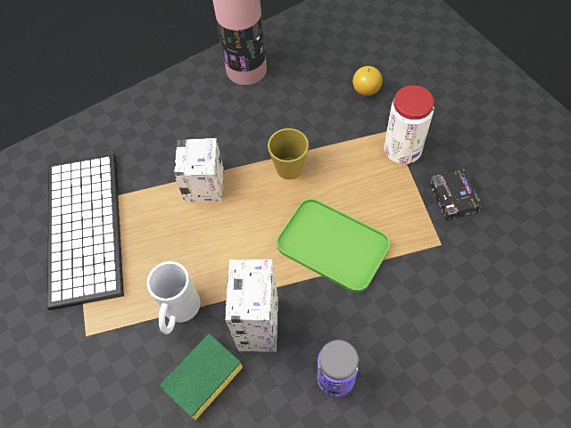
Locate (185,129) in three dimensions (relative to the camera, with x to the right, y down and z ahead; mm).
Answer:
(-205, -172, 1192)

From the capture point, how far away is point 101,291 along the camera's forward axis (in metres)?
1.010

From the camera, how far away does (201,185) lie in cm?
105.4

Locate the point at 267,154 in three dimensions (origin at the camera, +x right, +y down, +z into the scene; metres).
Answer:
(-0.036, -0.117, 1.154)

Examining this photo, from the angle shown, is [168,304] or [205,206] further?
[205,206]

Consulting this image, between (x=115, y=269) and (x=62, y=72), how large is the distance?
1630 millimetres

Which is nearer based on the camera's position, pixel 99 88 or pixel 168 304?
pixel 168 304

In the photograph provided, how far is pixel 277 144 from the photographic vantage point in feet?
3.613

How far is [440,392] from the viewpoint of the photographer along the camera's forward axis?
924 mm

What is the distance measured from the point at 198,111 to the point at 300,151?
0.820ft

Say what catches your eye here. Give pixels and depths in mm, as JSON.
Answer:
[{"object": "jar", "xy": [409, 124], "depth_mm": 1013}, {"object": "box", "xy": [252, 305], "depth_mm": 830}]

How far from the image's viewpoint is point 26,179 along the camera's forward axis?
1.150 meters

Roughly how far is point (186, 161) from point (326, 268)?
1.024ft

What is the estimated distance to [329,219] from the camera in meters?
1.073

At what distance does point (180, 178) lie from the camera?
1.032 meters

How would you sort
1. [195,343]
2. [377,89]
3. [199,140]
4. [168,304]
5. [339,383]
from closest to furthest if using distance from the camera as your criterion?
1. [339,383]
2. [168,304]
3. [195,343]
4. [199,140]
5. [377,89]

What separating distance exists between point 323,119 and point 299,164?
16.4 cm

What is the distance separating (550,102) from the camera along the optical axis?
1186mm
